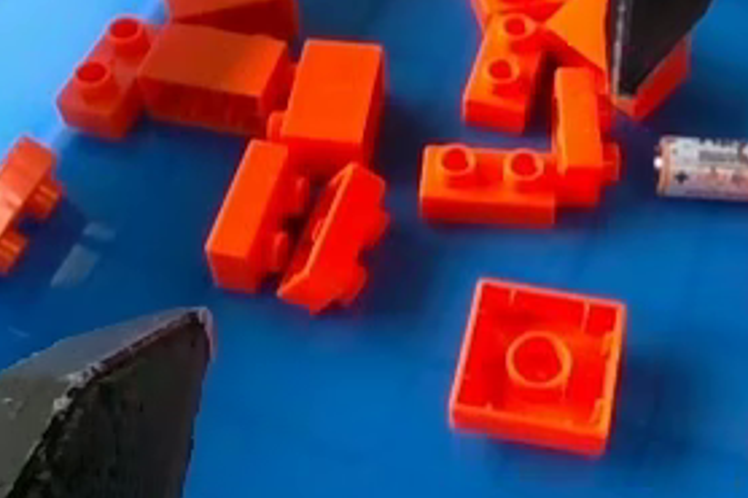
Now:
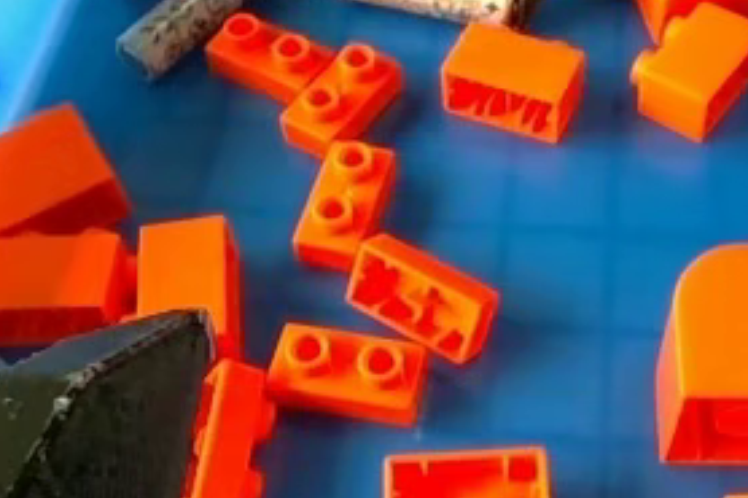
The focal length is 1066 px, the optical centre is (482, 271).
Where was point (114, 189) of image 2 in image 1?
[290, 4]
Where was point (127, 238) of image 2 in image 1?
[292, 47]
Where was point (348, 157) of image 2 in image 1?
[511, 25]
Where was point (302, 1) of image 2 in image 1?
out of view
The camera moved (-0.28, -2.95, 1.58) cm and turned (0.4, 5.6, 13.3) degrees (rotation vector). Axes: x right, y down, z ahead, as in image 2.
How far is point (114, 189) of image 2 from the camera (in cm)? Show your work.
Same point in image 1: (290, 4)
Lens distortion: small
Corrected for the turn = (290, 4) rotated by (-0.4, -5.6, -13.3) degrees = (124, 70)
Parallax in y = 70 - 189 = -119 px
Pixels from centre = 70 - 271 = -201 px
Depth = (focal length · move down - pixels from centre · move ahead) / parallax = (1066 · (-2.95) - (-201) · 1.58) / (-119) = (-3144.7 - (-317.58)) / (-119) = -2827.12 / (-119) = 23.8 cm
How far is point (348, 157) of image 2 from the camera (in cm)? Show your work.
Same point in image 1: (511, 25)
Lens distortion: small
Corrected for the turn = (511, 25) rotated by (-0.4, -5.6, -13.3) degrees = (351, 44)
Parallax in y = 44 - 157 = -113 px
Pixels from centre = 44 - 271 = -227 px
Depth = (focal length · move down - pixels from centre · move ahead) / parallax = (1066 · (-2.95) - (-227) · 1.58) / (-113) = (-3144.7 - (-358.66)) / (-113) = -2786.04 / (-113) = 24.7 cm
